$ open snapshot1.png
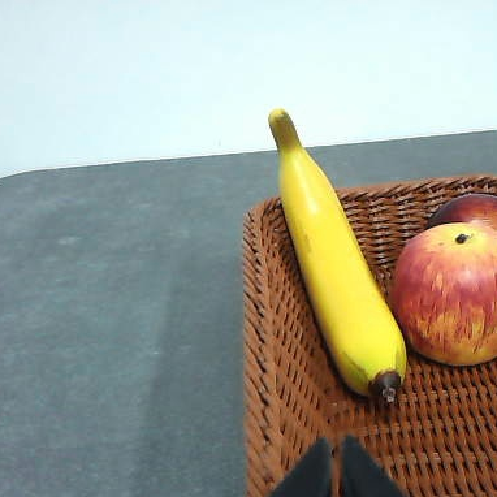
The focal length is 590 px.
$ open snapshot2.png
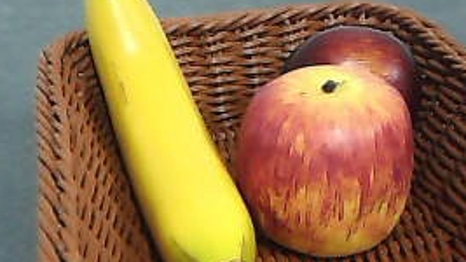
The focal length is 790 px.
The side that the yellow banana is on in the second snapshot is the left.
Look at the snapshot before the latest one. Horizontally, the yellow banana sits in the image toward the right.
